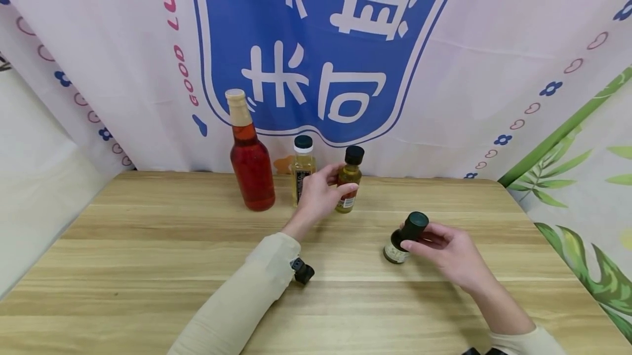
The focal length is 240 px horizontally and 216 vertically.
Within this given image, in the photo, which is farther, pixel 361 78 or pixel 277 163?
pixel 277 163

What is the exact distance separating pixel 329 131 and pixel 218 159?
0.935ft

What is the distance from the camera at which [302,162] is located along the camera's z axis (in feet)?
1.46

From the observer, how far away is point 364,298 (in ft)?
1.34

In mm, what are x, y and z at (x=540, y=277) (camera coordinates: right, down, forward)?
(417, 212, 457)

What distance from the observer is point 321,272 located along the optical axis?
43.9 cm

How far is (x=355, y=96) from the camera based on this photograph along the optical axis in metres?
0.44

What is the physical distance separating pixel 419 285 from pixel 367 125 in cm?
35.7

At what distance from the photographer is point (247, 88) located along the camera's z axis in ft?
1.41

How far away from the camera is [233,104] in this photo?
34.7 cm

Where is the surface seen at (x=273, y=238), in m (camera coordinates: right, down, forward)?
(-0.077, 0.105, 0.369)

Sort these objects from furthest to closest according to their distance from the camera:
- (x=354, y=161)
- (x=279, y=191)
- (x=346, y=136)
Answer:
(x=279, y=191), (x=346, y=136), (x=354, y=161)

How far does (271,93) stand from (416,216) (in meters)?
0.35

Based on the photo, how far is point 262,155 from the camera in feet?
1.45

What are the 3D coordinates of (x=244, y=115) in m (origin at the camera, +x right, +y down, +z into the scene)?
(-0.121, -0.107, 0.364)

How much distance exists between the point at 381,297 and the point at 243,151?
0.37 metres

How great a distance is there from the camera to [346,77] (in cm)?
40.0

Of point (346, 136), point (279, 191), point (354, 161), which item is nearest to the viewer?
point (354, 161)

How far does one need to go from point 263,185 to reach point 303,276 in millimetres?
209

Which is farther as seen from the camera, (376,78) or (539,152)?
(539,152)

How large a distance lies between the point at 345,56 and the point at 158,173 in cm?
55.3

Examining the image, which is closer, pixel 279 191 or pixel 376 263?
pixel 376 263

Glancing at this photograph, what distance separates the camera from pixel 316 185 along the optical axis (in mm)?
414
